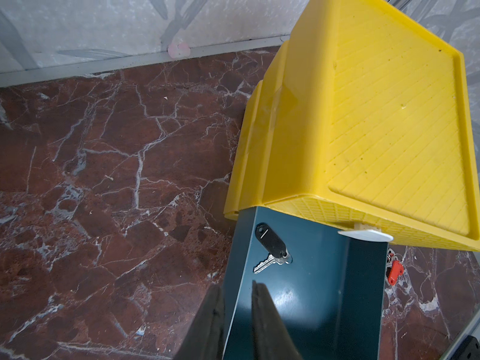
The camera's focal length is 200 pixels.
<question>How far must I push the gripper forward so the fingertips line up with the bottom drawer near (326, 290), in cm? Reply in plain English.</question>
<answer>Along where the gripper points, the separation between its tips and the bottom drawer near (326, 290) is 12.6 centimetres.</answer>
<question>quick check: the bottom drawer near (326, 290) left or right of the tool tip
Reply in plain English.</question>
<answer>Relative to the gripper, the bottom drawer near (326, 290) is on the right.</answer>
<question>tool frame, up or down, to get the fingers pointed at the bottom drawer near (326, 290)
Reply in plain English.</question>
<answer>In gripper coordinates, pointing straight at the bottom drawer near (326, 290) requires the gripper to move down.</answer>
